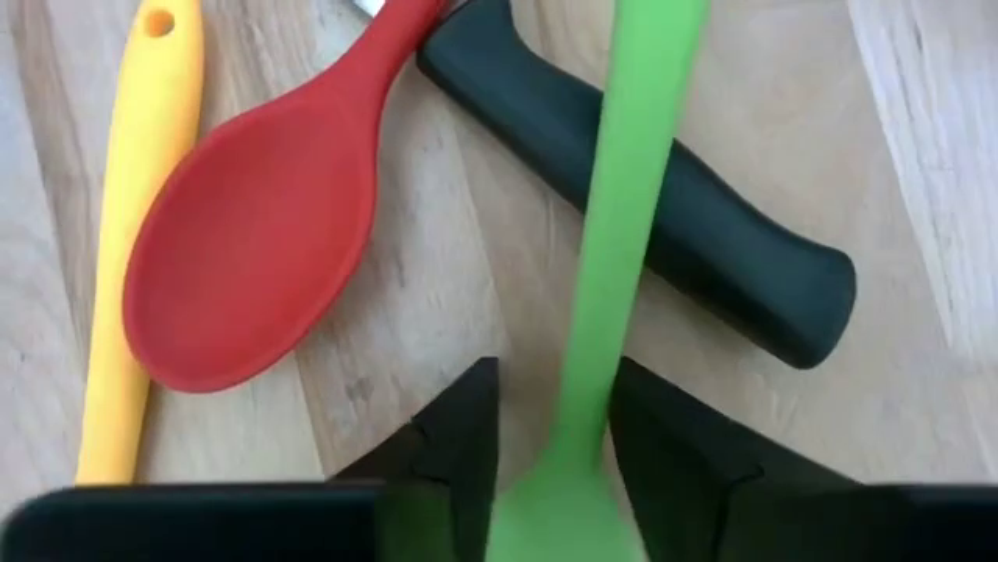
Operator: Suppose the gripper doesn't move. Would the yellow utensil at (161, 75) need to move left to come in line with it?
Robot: No.
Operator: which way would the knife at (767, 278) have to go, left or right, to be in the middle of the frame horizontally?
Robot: left
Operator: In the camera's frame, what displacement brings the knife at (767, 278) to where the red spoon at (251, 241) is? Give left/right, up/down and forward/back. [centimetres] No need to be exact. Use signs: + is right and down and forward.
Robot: (-9, -1, +1)
